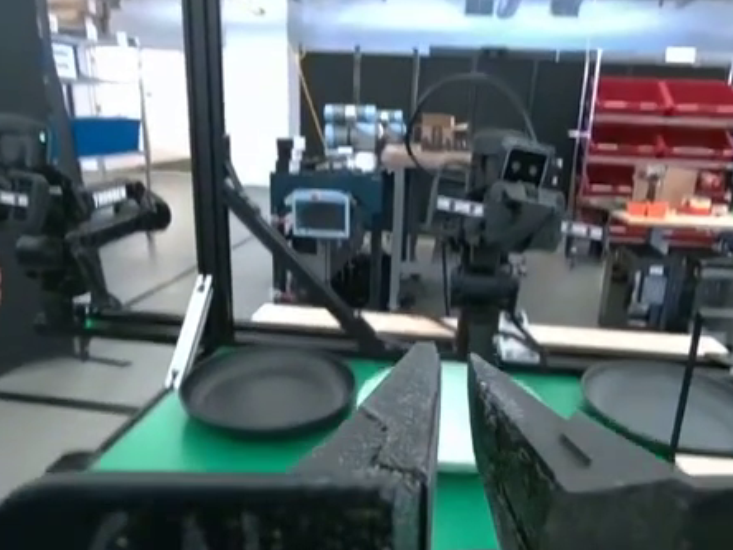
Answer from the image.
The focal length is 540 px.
Need depth of pixel (666, 241) from the camera. Measure in metres.
2.69 m.
Let me know the depth of pixel (139, 7). Measure in metres.
4.36 m.
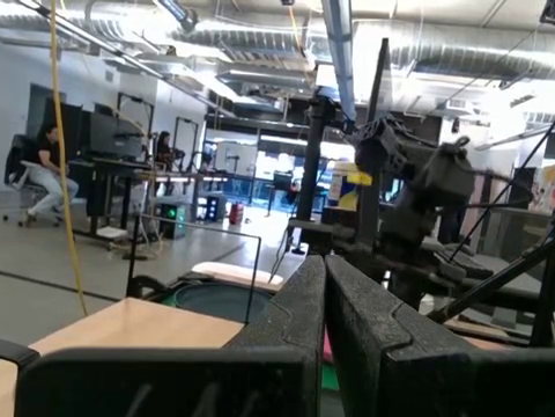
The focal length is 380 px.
Need depth of pixel (280, 381) from the camera. Measure in metres.
0.03 m.
Let me know the depth of pixel (306, 52). Measure in metres.
3.79 m.
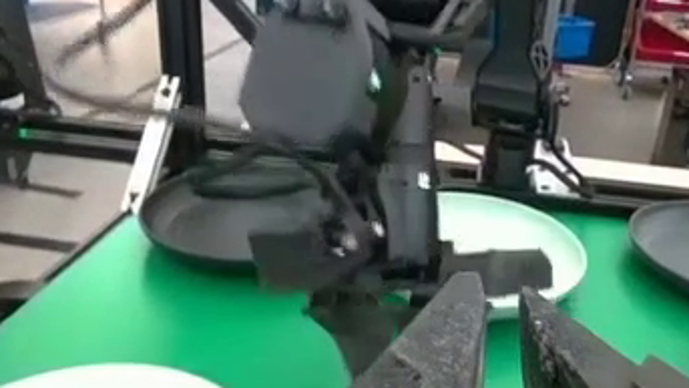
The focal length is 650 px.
Need depth of pixel (362, 358) from the camera. Measure in metres.
0.37 m.
Let me know the depth of pixel (17, 51). Measure in metres.
0.74 m.
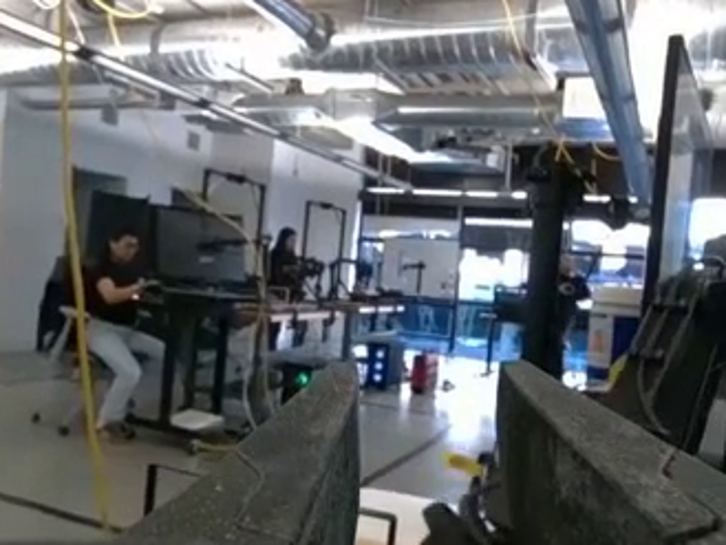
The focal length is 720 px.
Need depth of pixel (23, 270) from the camera. Measure in metres.
5.75 m.
Let me know the depth of pixel (455, 393). Measure in metres.
4.90 m.
